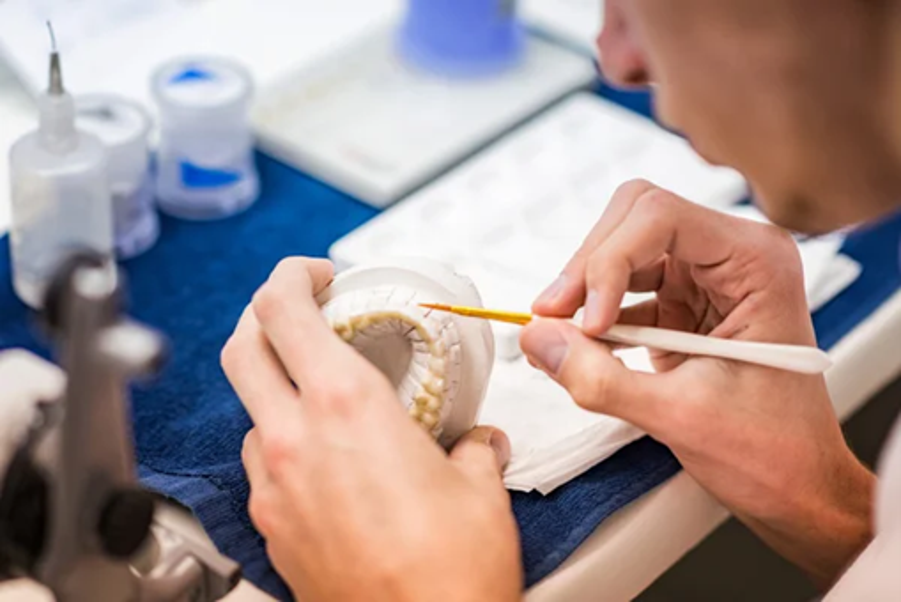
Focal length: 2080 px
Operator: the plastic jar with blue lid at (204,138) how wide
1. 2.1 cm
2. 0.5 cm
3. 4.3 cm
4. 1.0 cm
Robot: 3. 4.3 cm
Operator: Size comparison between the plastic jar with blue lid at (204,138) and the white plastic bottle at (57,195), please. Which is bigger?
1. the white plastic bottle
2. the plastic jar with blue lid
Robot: 1. the white plastic bottle
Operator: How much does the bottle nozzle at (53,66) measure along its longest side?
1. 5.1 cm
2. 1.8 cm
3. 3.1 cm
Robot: 3. 3.1 cm
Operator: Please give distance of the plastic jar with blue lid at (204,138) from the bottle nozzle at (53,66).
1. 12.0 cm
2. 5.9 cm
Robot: 1. 12.0 cm
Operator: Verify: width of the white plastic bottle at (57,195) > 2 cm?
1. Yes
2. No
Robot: 1. Yes
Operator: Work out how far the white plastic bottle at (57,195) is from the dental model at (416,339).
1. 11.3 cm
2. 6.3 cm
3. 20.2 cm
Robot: 3. 20.2 cm
